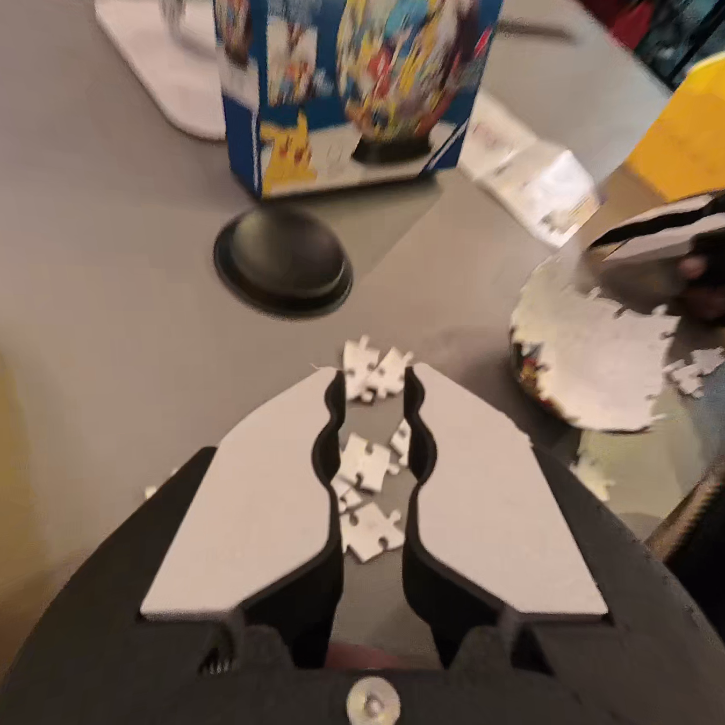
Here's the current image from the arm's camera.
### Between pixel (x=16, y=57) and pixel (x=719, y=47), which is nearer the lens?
Pixel (x=16, y=57) sits closer.

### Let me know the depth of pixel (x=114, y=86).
About 13.5 inches.

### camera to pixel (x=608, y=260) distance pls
I'd say 15.3 inches.

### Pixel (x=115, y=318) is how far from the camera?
About 9.6 inches.

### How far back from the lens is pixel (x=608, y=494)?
It's about 10.9 inches away.

